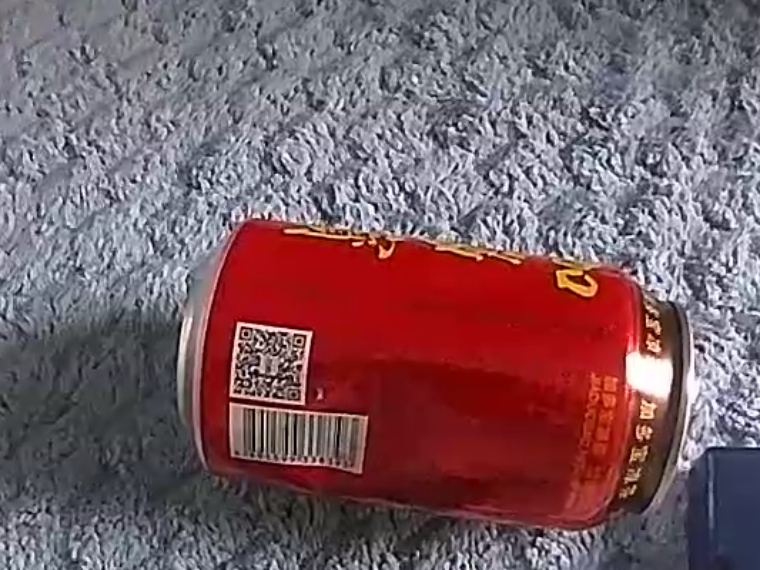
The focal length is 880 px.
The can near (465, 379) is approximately 6.3 cm in width.
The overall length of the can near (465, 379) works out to 11.8 cm.
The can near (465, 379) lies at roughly 19.2 cm from the camera.
